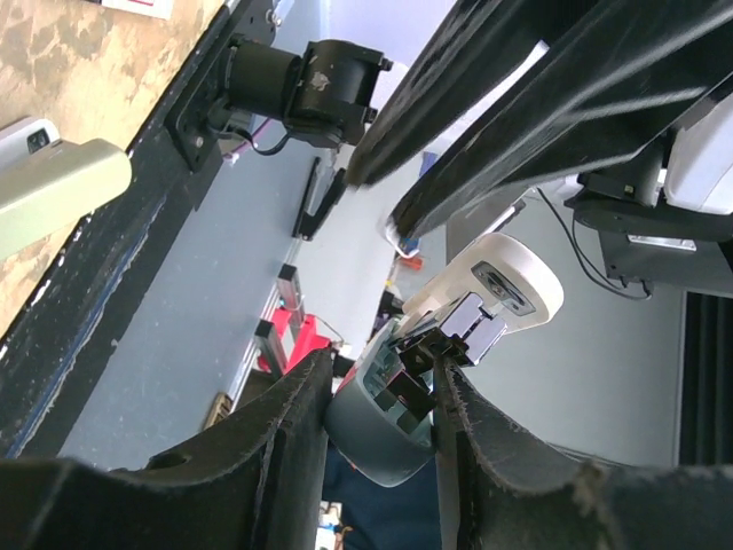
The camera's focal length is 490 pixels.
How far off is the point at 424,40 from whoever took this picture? 72.9 cm
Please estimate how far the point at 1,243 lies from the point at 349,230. 259.8 cm
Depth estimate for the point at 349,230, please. 281.8 cm
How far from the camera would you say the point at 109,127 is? 34.8 cm
